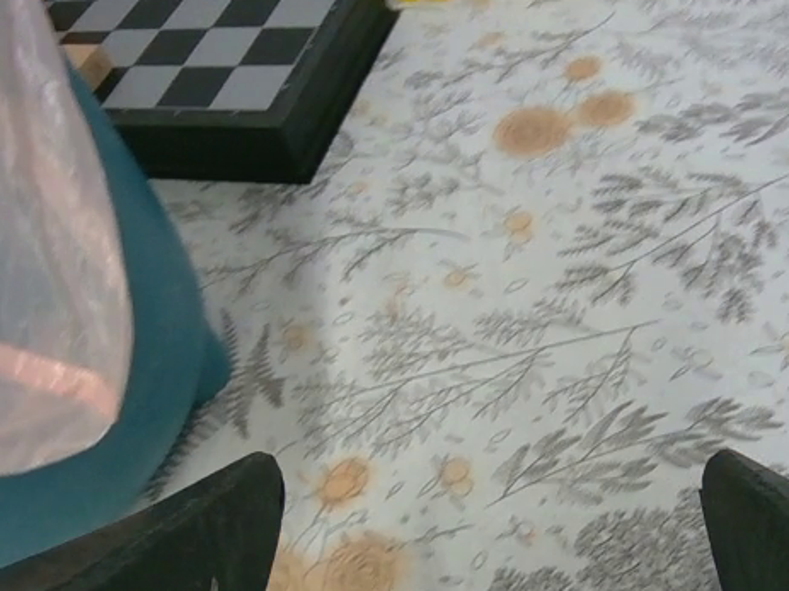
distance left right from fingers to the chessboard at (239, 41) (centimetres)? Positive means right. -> -14.4
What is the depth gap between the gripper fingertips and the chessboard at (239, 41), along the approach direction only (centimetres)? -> 33.0
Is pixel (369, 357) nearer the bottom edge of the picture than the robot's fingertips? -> no
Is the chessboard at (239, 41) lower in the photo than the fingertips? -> no
